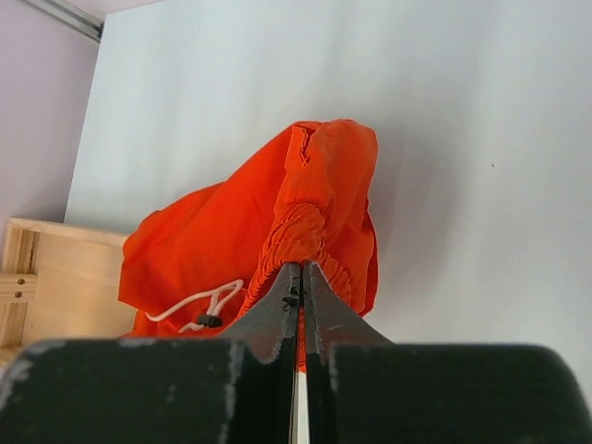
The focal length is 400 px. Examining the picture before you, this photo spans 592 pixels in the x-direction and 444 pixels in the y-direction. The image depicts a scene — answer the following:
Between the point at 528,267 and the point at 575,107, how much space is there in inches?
5.27

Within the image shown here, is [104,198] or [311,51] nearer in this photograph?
[311,51]

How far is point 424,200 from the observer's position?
0.367m

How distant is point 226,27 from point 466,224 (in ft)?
1.349

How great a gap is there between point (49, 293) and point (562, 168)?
0.743 meters

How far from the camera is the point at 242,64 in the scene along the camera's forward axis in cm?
51.4

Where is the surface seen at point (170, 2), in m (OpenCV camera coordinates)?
(-0.193, -0.338, 0.610)

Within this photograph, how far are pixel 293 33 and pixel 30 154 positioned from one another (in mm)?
530

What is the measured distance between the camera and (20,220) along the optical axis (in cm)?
68.2

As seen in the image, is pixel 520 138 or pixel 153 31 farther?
pixel 153 31

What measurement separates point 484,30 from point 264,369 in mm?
407

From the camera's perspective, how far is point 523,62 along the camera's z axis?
13.22 inches

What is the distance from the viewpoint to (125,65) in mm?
655

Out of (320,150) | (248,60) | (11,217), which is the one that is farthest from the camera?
(11,217)

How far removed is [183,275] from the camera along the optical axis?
0.409 metres

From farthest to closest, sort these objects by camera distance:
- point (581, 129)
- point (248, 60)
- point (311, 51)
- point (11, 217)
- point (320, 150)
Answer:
point (11, 217) → point (248, 60) → point (311, 51) → point (581, 129) → point (320, 150)

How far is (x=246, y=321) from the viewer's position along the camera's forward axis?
0.090 meters

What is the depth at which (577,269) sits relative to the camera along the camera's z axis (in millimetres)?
297

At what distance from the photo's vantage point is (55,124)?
73.1cm

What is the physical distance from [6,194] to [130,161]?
9.98 inches

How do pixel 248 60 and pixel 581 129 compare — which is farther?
pixel 248 60

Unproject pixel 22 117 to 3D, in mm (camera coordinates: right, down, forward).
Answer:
(-471, -181, 688)

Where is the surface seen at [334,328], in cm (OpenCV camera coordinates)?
(0.8, 2.3, 8.4)
